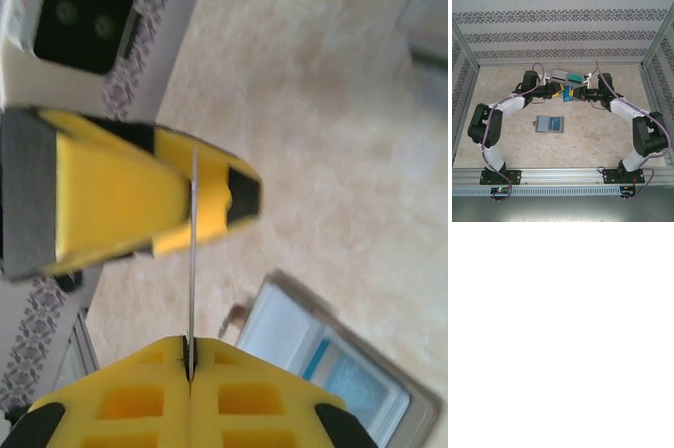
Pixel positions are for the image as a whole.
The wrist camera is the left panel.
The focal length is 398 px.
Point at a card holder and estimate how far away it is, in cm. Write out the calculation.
Pixel: (290, 332)
Opposite edges: (253, 304), (430, 429)
Size in pixels = √((430 − 253)² + (429 − 304)²) = 217 px
Physical size ≈ 15.3 cm
Depth = focal length × physical size ÷ size in pixels = 398 × 15.3 ÷ 217 = 28.1 cm
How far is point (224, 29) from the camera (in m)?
0.56
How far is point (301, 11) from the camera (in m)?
0.41
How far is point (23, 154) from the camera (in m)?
0.12
